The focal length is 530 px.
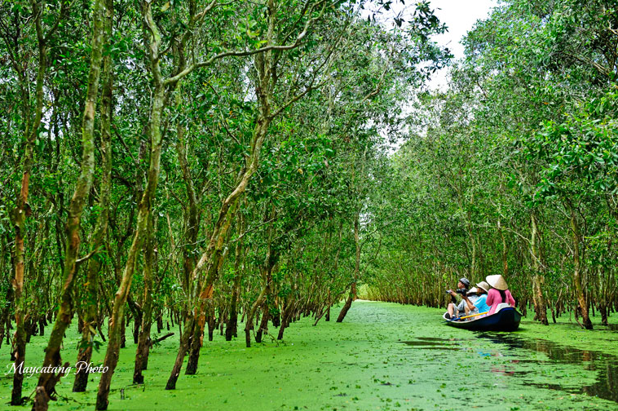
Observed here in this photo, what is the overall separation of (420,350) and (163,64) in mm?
8552

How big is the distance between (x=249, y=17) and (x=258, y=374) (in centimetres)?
595

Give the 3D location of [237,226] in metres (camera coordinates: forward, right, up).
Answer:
(14.73, -1.99, -0.58)

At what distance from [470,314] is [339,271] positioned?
5.89 m

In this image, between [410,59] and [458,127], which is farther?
[458,127]

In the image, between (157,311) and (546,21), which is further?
(546,21)

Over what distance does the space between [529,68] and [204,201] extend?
1003 cm

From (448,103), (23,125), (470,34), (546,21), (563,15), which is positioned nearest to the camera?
(23,125)

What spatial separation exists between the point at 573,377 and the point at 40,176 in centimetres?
931

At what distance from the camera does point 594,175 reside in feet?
36.6

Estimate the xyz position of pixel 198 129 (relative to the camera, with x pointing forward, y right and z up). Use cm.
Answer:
(982, -205, 142)

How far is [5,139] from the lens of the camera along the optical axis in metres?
9.93

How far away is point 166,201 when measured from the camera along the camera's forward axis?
9609 mm

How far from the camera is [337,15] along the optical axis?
9.83 meters

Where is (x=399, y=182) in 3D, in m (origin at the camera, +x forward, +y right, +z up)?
(28.56, 4.84, 1.25)

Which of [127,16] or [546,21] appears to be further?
[546,21]

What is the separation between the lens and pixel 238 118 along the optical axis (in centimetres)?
891

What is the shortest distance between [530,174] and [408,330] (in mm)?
7152

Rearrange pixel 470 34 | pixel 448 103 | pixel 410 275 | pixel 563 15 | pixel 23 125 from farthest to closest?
pixel 410 275 → pixel 448 103 → pixel 470 34 → pixel 563 15 → pixel 23 125

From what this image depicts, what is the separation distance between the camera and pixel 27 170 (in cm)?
631

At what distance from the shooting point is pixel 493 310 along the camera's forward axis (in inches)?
695

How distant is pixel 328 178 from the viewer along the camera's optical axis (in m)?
14.5

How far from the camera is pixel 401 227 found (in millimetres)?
31304
